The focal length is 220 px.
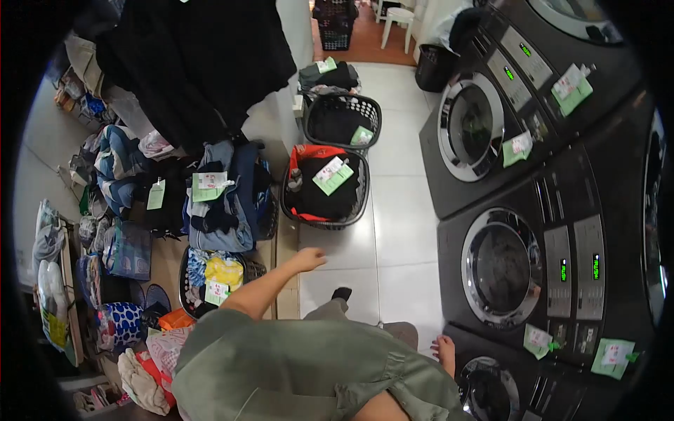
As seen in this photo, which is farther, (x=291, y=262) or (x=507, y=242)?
(x=507, y=242)

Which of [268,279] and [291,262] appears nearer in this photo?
[268,279]

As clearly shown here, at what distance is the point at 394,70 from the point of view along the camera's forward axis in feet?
5.390

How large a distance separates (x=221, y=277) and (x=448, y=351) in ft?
2.966

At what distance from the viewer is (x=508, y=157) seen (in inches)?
22.41

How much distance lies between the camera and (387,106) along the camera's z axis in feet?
4.930

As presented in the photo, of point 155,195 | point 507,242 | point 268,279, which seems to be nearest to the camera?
point 268,279

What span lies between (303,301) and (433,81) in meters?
2.031

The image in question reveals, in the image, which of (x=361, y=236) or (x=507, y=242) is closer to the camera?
(x=507, y=242)

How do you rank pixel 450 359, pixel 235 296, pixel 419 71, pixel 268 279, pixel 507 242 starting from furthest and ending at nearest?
pixel 419 71, pixel 507 242, pixel 450 359, pixel 268 279, pixel 235 296

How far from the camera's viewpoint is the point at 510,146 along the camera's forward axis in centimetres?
56.2

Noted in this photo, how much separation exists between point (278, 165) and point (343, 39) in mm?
1498

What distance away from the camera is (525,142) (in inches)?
19.79

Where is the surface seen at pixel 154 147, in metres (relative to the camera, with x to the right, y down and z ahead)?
(-0.942, -0.347, 0.704)

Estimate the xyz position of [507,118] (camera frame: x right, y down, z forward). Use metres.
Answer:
(0.618, -0.380, 0.586)

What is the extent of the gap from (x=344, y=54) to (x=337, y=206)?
1715 millimetres

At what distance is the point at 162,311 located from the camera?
1090 millimetres

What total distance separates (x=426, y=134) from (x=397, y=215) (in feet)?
1.961

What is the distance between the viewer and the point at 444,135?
1114mm

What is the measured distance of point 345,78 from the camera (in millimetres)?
1045

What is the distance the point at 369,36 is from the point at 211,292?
2.458 meters

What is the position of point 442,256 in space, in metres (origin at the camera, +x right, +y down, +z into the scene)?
(0.587, 0.233, 1.198)

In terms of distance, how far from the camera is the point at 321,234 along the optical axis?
1284mm
